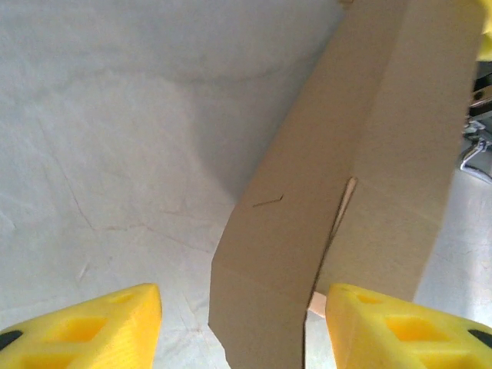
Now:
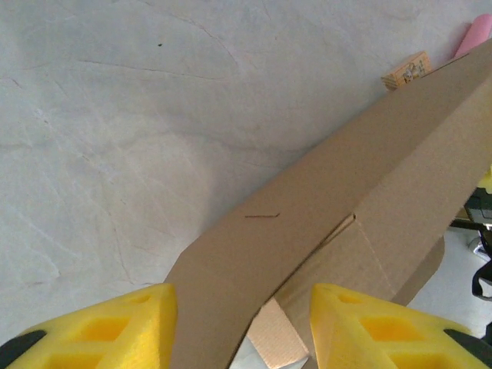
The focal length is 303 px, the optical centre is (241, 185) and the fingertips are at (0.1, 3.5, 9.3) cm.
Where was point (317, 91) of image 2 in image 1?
[263, 13]
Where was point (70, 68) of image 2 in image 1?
out of view
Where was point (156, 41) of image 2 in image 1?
out of view
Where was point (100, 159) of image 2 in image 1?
[35, 105]
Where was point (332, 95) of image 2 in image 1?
[281, 16]
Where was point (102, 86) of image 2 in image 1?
[22, 25]
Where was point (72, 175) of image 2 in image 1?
[8, 124]
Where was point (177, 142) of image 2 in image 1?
[116, 80]
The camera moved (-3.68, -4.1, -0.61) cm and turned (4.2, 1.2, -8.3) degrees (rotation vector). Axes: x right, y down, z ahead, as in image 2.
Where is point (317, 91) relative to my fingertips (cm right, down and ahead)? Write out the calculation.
Match in image 1: (263, 13)
Lens distortion: small
Without the rotation = (263, 13) rotated by (-4.2, -1.2, 8.3) degrees = (278, 46)
Shift in y = 46 - 91 = -45 px
Pixels from centre = 46 - 185 = -139 px
Depth = (focal length * move down - pixels from centre * move ahead) / shift = (303 * (-4.1) - (-139) * (-0.61)) / (-45) = (-1242.3 - 84.79) / (-45) = -1327.09 / (-45) = 29.5 cm
Right of the camera = (x - centre x) * depth / focal length = (317 - 241) * 29.5 / 303 = 7.4 cm
Down from the camera = (y - centre y) * depth / focal length = (91 - 185) * 29.5 / 303 = -9.2 cm
From the fingertips = (right, down, depth) - fingertips = (7.4, -9.2, 29.5) - (0.1, 3.5, 9.3) = (7.3, -12.7, 20.2) cm
Would closing now pinch that exact spot? no
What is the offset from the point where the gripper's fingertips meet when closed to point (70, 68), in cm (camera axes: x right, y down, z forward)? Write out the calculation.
Match in image 1: out of view, so can't triangulate
Depth by eye ≈ 19.9 cm
Right of the camera ≈ -11.4 cm
Down from the camera ≈ -7.8 cm
From the fingertips = (right, down, depth) - fingertips = (-11.4, -7.8, 19.9) - (0.1, 3.5, 9.3) = (-11.5, -11.3, 10.6) cm
Would closing now pinch that exact spot? no
